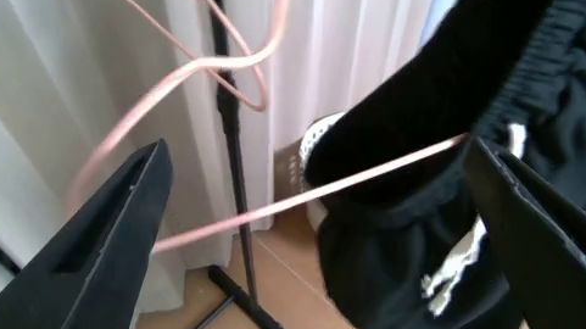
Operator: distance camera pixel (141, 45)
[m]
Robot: about 0.647 m
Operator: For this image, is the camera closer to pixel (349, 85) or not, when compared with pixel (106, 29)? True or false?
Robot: false
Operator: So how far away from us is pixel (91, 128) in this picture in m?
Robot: about 0.644 m
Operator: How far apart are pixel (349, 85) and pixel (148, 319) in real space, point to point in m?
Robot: about 0.921 m
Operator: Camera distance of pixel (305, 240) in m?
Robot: about 1.352 m
